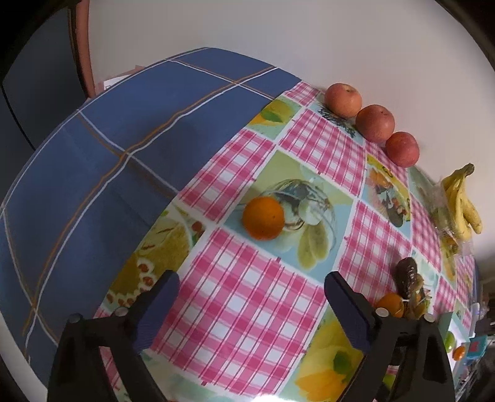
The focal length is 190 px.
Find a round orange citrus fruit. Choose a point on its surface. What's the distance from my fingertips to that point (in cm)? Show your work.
Where the fingertips would meet: at (250, 266), depth ≈ 13.1 cm
Round orange citrus fruit: at (263, 221), depth ≈ 14.8 cm
Forward = object depth − fingertip depth = 14.8 − 13.1 = 1.7 cm
Right of the fingertips ≈ 1.0 cm
Down from the fingertips ≈ -3.2 cm
Straight-line distance = √(forward² + right² + down²) = √(1.7² + 1.0² + (-3.2)²) = 3.8 cm
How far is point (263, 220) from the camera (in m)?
0.15
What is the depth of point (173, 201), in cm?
16.5
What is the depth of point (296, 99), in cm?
27.6
